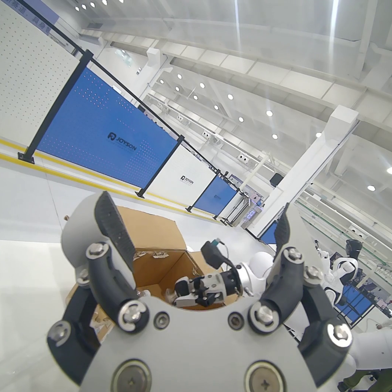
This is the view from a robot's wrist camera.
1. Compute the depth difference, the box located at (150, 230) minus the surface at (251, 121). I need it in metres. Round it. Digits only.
-8.4
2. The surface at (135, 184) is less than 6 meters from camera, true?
yes
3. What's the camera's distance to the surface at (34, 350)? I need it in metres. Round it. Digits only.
0.3
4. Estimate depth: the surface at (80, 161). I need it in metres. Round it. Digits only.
2.0
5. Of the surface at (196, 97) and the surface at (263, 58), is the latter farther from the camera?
no
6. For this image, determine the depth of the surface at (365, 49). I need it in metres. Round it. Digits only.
4.6
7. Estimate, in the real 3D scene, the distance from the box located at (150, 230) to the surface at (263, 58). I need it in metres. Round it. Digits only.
9.2
